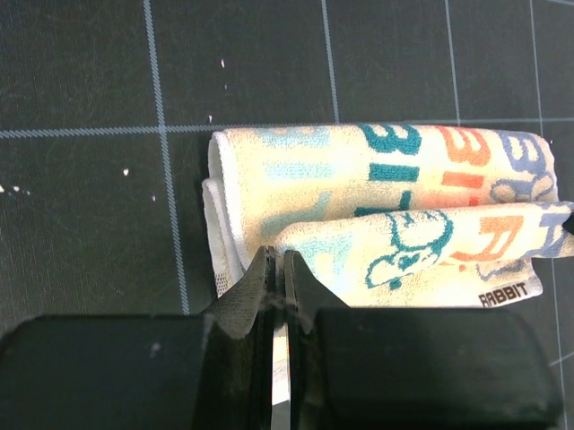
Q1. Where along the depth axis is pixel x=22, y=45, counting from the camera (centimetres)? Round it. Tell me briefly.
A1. Pixel x=22, y=45 is at a depth of 15 centimetres.

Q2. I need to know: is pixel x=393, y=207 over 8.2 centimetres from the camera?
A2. yes

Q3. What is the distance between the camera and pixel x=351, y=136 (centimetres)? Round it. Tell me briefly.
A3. Pixel x=351, y=136 appears at a camera distance of 18 centimetres.

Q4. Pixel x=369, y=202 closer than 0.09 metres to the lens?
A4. no

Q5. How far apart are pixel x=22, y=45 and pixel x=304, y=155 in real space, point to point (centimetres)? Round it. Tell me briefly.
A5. The Euclidean distance from pixel x=22, y=45 to pixel x=304, y=155 measures 13 centimetres.

